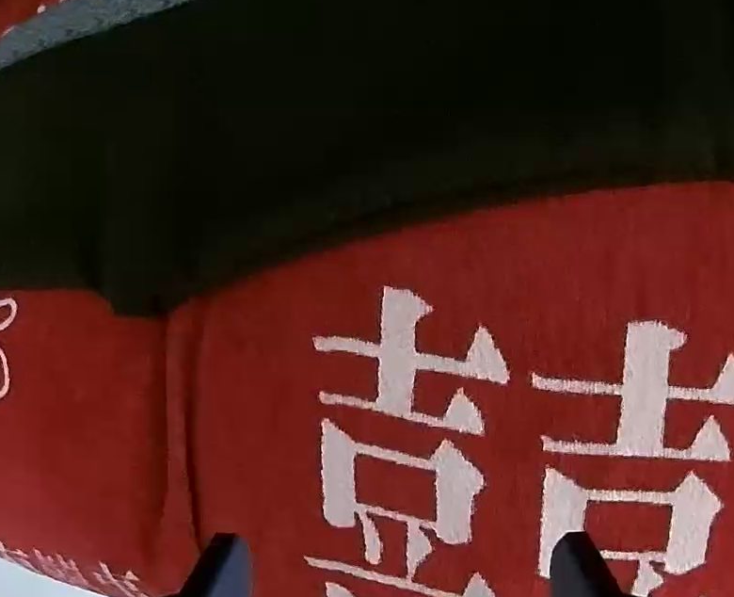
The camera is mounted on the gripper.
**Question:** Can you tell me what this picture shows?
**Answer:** A large black item lies across red fabric printed with big pale Chinese-style characters, with two dark gripper tips showing at the bottom edge.

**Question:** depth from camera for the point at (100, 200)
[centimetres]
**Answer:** 31.1 cm

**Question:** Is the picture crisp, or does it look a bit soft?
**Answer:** A bit soft and grainy

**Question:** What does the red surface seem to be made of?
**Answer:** Woven fabric

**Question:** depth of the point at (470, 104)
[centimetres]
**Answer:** 24.1 cm

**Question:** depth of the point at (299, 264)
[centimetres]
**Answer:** 28.1 cm

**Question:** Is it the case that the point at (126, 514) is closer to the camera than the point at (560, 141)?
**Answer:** No

